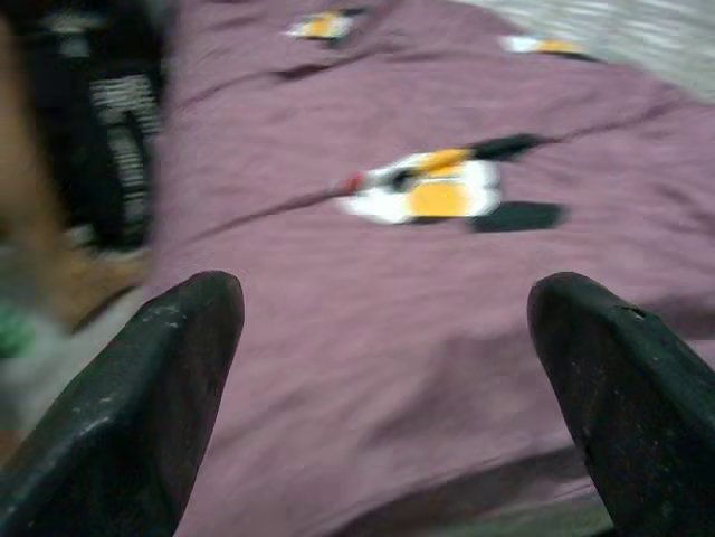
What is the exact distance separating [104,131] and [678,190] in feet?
3.307

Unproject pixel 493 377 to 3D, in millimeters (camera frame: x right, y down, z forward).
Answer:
(53, 44, 184)

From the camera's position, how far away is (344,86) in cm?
46.3

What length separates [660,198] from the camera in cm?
25.0

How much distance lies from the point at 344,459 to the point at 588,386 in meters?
0.103

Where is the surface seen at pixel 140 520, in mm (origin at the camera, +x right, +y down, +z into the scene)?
(-30, 34, 61)

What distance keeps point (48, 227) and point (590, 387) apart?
0.936 metres

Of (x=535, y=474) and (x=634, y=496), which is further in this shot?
(x=535, y=474)

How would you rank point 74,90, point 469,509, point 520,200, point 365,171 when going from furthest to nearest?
point 74,90 > point 365,171 > point 520,200 > point 469,509

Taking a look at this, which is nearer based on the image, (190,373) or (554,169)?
(190,373)

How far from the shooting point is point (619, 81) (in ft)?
1.277

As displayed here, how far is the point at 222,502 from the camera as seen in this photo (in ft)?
0.530

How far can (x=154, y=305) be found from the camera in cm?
7.7

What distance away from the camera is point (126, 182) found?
0.949m

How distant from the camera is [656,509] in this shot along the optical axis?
0.064m

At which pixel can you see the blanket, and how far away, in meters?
[380,257], 0.249 meters

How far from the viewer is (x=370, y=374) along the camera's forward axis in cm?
18.5

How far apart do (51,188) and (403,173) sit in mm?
766
